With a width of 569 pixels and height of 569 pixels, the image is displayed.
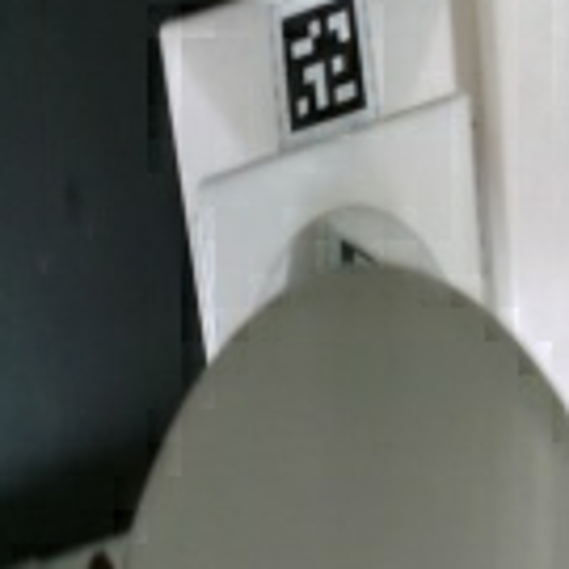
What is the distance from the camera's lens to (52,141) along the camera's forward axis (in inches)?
7.79

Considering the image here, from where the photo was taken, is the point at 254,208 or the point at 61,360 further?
the point at 61,360

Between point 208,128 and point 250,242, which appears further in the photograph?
point 208,128

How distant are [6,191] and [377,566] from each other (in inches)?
6.51

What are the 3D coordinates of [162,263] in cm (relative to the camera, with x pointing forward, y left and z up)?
(20.3, 3.7, 0.4)

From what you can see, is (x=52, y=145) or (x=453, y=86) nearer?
(x=453, y=86)

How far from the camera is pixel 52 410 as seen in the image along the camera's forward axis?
212mm

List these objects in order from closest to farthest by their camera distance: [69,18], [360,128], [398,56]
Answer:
[360,128], [398,56], [69,18]

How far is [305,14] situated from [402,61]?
1.06 inches

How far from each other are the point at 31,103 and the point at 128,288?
4.0 cm

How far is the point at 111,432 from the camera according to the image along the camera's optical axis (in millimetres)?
213

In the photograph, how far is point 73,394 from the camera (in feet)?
0.693

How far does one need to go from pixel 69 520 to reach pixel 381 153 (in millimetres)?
136

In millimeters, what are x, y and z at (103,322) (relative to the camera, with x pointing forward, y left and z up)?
(207, 55, -6)

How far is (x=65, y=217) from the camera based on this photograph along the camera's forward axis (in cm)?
20.1

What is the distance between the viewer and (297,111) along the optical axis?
0.172 metres

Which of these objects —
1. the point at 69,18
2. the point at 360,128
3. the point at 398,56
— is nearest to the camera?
the point at 360,128

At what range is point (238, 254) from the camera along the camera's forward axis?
137 mm

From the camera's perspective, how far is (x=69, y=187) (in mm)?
200

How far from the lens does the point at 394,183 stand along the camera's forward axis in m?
0.133

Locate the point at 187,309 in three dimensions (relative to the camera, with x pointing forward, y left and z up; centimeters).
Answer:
(20.5, 2.9, -0.4)
